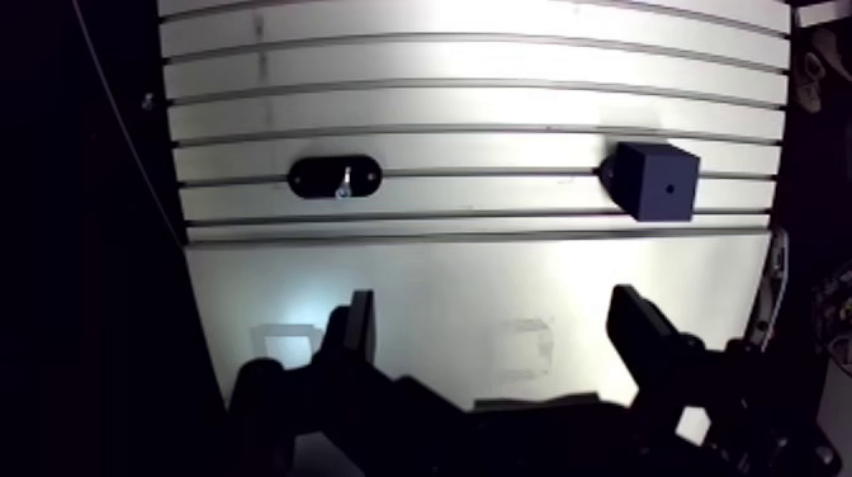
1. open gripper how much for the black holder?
~44 millimetres
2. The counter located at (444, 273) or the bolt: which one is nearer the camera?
the bolt
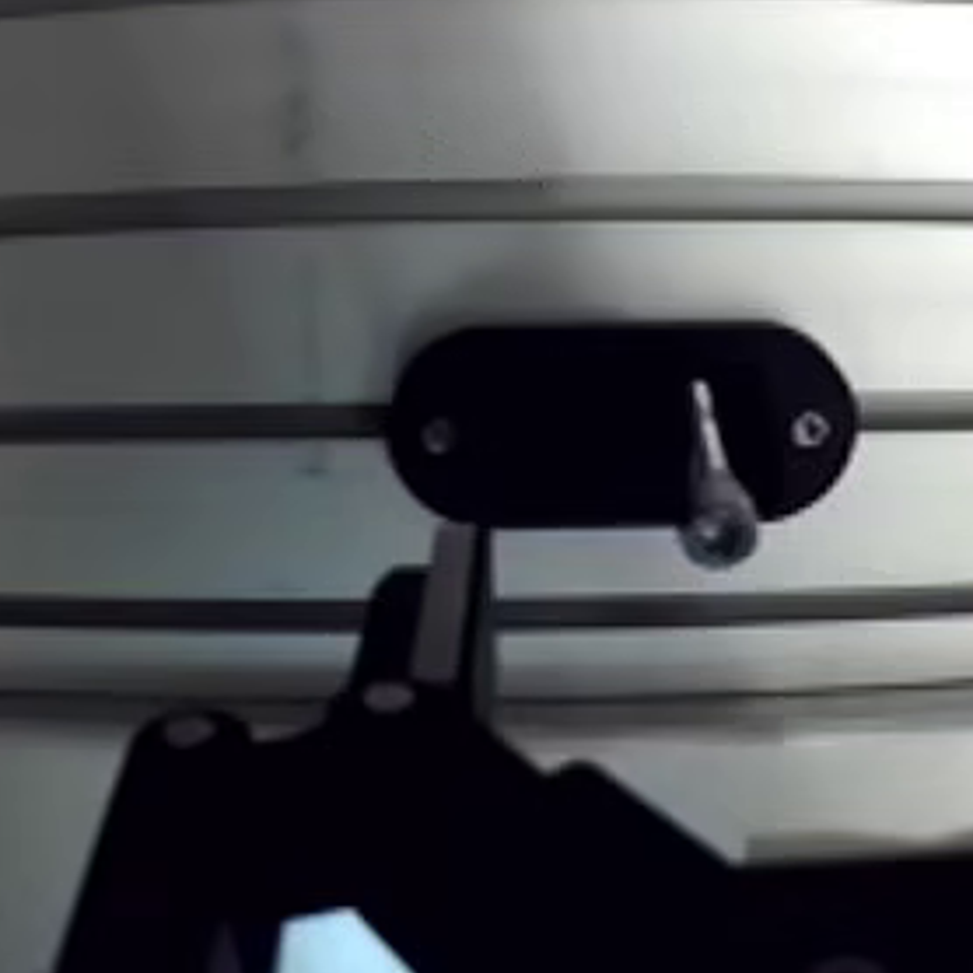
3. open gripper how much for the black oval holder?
~45 millimetres
